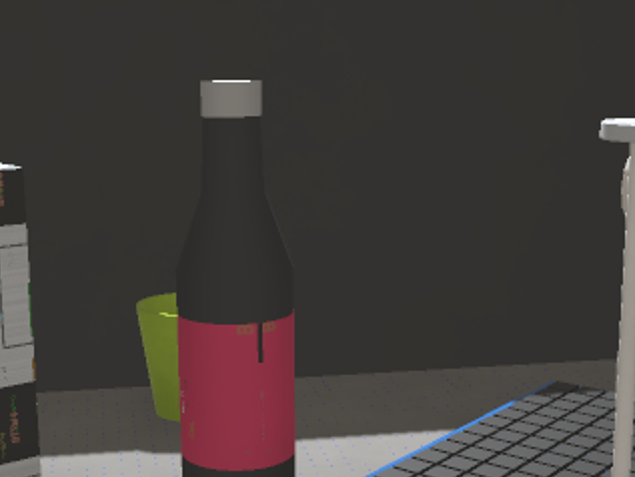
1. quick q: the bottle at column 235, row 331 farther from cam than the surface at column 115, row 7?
no
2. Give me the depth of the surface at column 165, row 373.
70.6 centimetres
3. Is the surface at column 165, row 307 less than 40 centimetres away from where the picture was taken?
no
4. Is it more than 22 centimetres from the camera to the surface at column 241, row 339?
yes
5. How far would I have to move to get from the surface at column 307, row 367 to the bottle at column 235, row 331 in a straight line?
54.2 centimetres
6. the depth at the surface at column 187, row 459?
53.5 centimetres
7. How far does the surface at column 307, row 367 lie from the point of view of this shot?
104.5 centimetres
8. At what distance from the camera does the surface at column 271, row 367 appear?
52.0 centimetres
